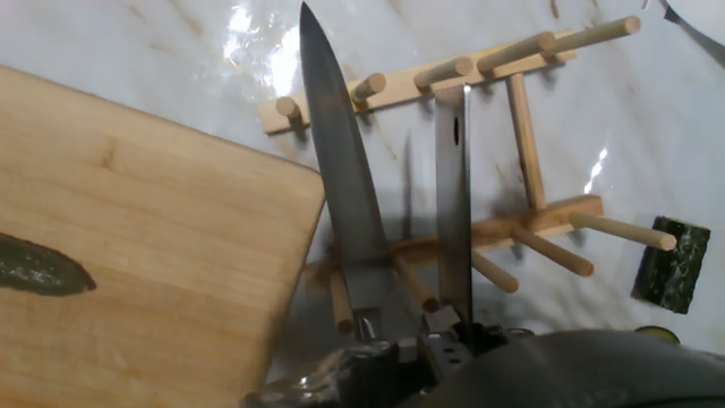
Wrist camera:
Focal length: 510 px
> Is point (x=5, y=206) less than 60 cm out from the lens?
Yep
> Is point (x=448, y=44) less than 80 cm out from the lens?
Yep
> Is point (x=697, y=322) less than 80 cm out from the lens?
Yep
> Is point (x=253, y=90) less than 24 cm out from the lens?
Nope
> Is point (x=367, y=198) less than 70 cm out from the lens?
Yep
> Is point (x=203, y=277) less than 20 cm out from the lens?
Nope
